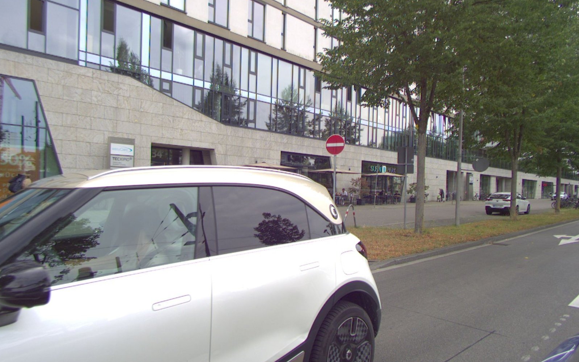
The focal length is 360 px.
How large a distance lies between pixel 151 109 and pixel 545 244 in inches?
685

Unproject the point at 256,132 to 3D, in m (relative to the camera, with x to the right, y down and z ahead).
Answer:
(-2.23, -3.09, 23.59)

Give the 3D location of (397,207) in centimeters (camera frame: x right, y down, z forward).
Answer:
(802, 193, 2772)

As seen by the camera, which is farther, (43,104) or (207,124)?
(207,124)

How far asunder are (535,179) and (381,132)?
5171cm

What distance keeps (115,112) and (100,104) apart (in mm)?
751

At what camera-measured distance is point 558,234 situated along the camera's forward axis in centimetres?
1392

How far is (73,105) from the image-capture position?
1591 centimetres

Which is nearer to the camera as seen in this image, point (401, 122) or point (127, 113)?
point (127, 113)

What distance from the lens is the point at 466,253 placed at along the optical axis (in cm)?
915

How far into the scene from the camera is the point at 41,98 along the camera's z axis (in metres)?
15.0

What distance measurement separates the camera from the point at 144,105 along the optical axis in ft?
60.0

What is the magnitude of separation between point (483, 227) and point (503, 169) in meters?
51.2

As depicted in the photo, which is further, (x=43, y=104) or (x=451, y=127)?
(x=451, y=127)

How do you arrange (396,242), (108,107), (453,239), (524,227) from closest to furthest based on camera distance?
(396,242)
(453,239)
(524,227)
(108,107)

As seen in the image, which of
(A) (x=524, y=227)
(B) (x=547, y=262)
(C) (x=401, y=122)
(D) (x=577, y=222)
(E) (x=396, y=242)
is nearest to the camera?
(B) (x=547, y=262)

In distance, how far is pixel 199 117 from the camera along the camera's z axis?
20.5 meters

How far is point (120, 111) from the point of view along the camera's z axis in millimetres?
17408

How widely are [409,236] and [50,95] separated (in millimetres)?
15725

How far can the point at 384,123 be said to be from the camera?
34.8 metres

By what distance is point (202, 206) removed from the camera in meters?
2.03

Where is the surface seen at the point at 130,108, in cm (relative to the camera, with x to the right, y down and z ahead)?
(-813, -356, 1774)

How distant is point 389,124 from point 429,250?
92.4ft
